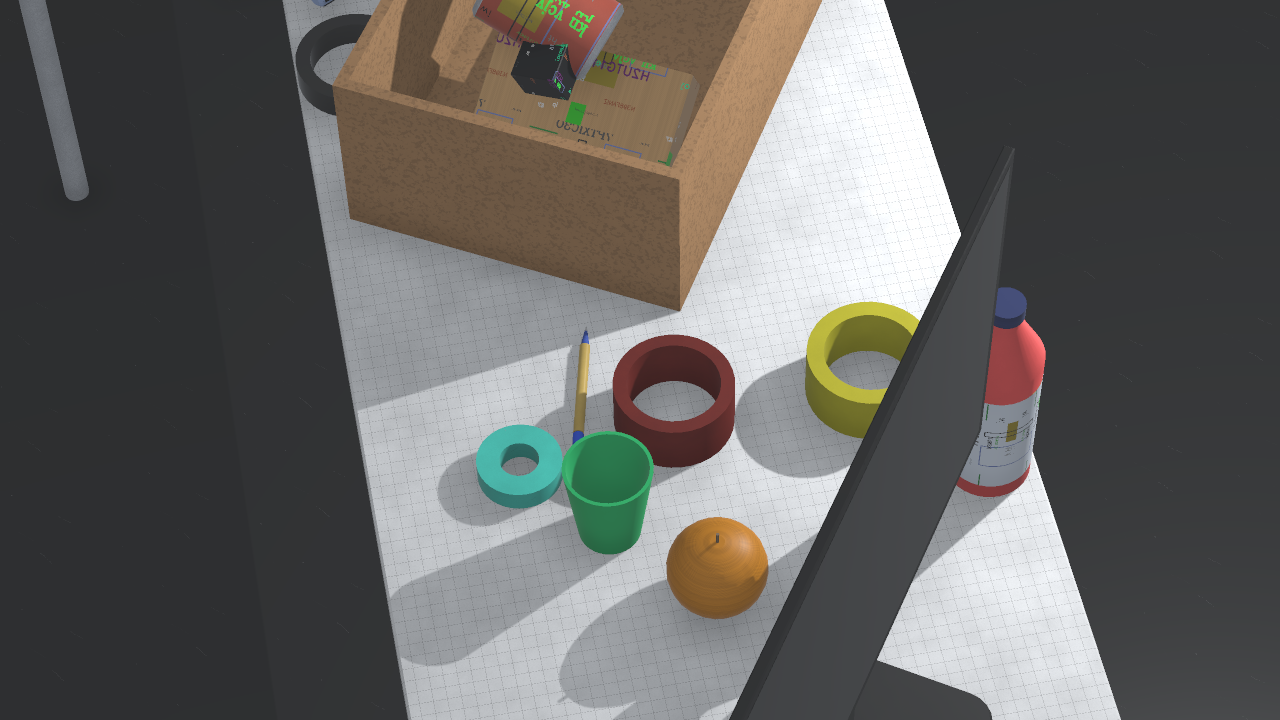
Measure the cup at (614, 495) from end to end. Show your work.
Actual span: about 9.5 cm
Edges: (596, 432), (630, 547)
Apparent span = sqrt((630 - 596)^2 + (547 - 432)^2) = 120 px
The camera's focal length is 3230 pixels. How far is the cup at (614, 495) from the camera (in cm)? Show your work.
Depth = focal length * actual span / apparent span = 3230 * 9.5 / 120 = 255.7 cm
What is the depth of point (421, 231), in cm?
273.8
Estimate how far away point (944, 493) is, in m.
2.392
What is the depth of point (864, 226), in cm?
274.8
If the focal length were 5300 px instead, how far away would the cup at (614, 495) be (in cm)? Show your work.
Depth = focal length * actual span / apparent span = 5300 * 9.5 / 120 = 419.6 cm
